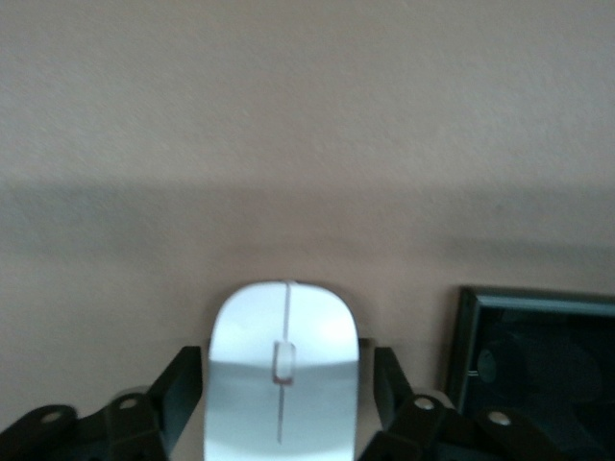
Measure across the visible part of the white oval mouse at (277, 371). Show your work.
Real size ≈ 5.4 cm
Edge pixels: (209, 371), (357, 371)
Apparent size = 357 - 209 = 148 px
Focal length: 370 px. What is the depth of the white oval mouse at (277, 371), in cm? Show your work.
Distance = focal length × real size / apparent size = 370 × 5.4 / 148 = 13.5 cm
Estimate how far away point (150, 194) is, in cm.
14.5
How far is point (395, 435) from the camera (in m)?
0.090
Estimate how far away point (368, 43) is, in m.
0.137
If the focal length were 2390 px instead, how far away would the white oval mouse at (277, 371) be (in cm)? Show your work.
Distance = focal length × real size / apparent size = 2390 × 5.4 / 148 = 87.2 cm
